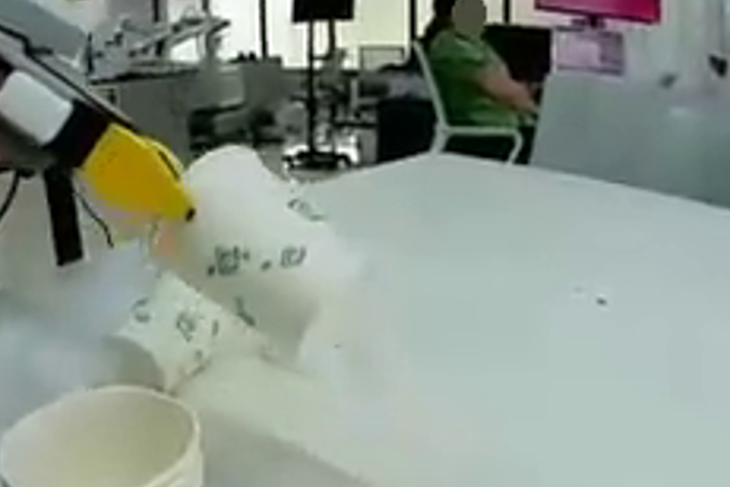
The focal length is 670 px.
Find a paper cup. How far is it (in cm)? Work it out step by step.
Pixel: (251, 248)
Endpoints: (190, 191), (327, 308)
Span in pixels = sqrt((327 - 190)^2 + (308 - 191)^2) = 180 px
Actual span ≈ 7.5 cm
Depth = focal length * actual span / span in pixels = 670 * 7.5 / 180 = 27.9 cm
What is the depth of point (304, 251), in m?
0.268
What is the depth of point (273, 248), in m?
0.267
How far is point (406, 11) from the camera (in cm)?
495.0
